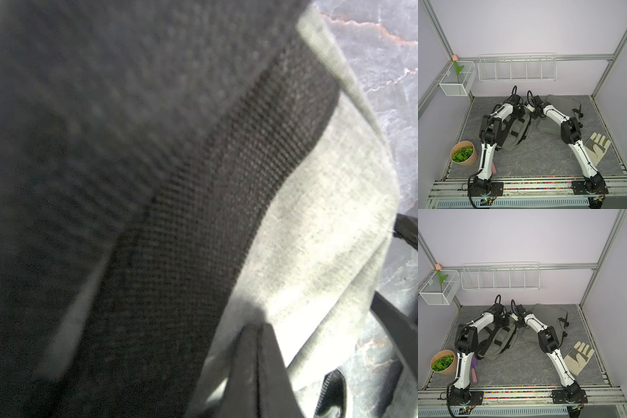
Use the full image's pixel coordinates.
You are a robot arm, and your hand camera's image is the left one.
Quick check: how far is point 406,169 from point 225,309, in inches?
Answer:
Around 5.5 in.
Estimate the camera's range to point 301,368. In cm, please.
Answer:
About 11.2 cm.
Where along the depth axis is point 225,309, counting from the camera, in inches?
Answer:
I'd say 3.8 in.
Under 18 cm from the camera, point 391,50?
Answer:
Yep
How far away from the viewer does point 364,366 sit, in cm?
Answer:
Point 364,366 sits about 14.7 cm away.
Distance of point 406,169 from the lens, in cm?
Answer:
13.0 cm, roughly.
